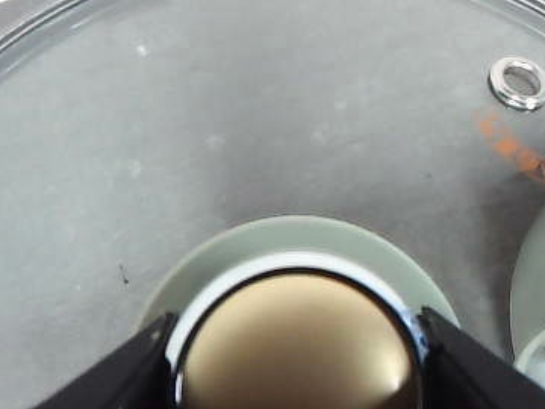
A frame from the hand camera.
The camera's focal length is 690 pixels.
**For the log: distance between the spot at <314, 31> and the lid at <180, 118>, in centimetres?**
About 13.6 centimetres.

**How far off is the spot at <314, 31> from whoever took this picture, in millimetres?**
About 579 millimetres.

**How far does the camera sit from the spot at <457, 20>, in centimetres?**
About 55.5 centimetres.

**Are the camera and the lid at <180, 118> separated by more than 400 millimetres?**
Yep.

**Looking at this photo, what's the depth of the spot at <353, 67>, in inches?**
About 22.2 inches.

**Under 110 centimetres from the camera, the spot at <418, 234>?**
Yep.

